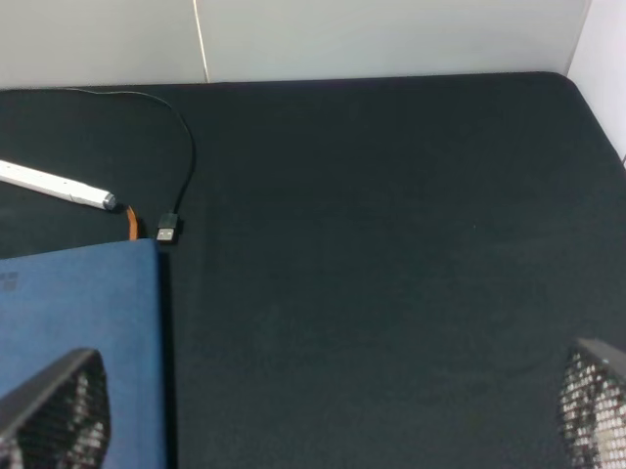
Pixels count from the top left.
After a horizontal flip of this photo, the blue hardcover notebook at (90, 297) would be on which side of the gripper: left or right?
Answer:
right
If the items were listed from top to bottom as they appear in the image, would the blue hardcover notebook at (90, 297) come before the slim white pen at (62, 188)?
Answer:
no
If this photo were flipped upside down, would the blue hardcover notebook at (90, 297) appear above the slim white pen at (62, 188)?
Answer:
yes
